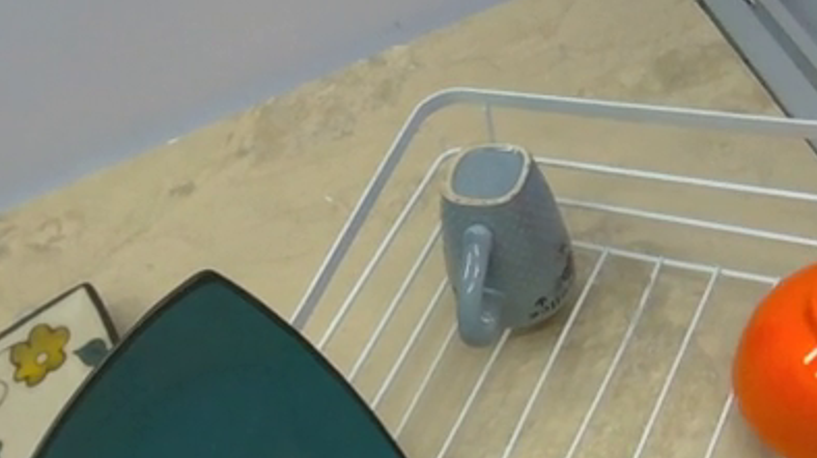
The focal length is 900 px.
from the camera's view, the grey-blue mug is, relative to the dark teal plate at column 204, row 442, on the right.
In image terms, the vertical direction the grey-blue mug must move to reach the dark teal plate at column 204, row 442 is down.
